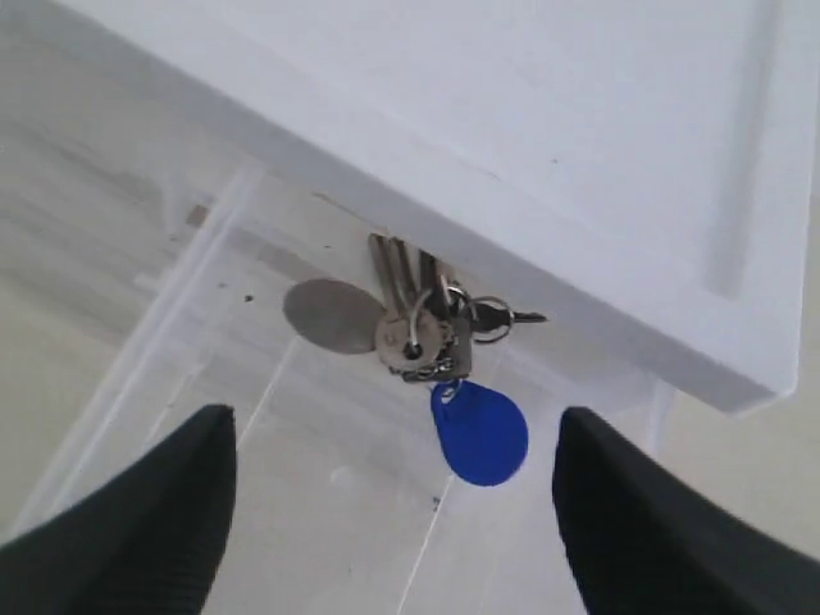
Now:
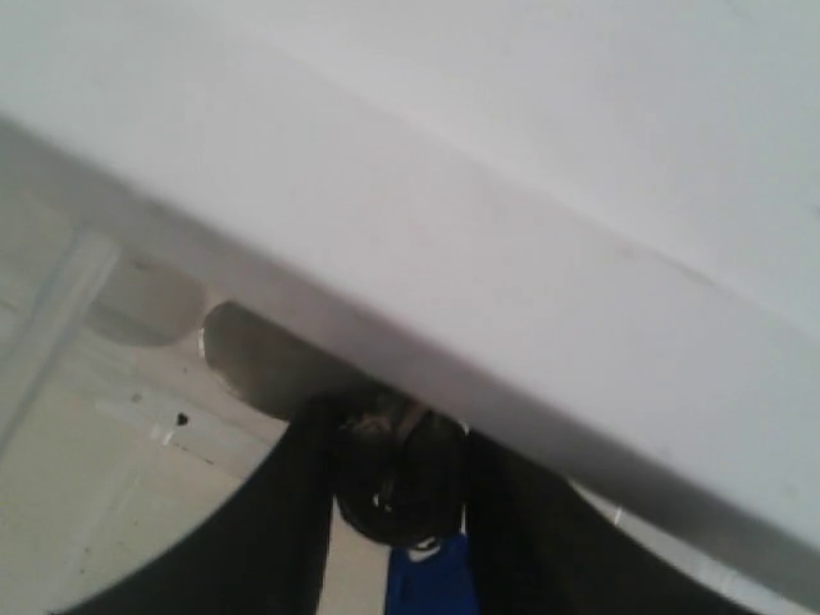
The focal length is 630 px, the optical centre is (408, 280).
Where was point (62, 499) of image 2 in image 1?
[130, 429]
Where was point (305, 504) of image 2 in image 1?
on the gripper
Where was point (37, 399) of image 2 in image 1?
[110, 359]
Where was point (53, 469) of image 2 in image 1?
[123, 408]
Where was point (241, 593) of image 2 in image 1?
on the gripper
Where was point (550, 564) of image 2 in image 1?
on the gripper
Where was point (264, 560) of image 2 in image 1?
on the gripper
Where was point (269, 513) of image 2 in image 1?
on the gripper
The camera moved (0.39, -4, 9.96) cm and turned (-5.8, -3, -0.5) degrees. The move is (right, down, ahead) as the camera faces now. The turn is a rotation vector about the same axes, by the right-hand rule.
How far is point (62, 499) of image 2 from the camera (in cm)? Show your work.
In image 1: (130, 429)
Lens distortion: small
With the camera's turn undone = (130, 429) rotated by (5.8, 3, 0.5) degrees = (172, 358)
Shift in y = 358 - 499 = -141 px
Pixels from centre = 358 - 280 = 78 px
Depth = (focal length * move down - pixels from centre * move ahead) / shift = (630 * (-4) - 78 * 9.96) / (-141) = (-2520 - 776.88) / (-141) = -3296.88 / (-141) = 23.4 cm
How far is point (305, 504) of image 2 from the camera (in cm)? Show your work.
In image 1: it moves with the camera, so can't triangulate
Depth: about 8.6 cm
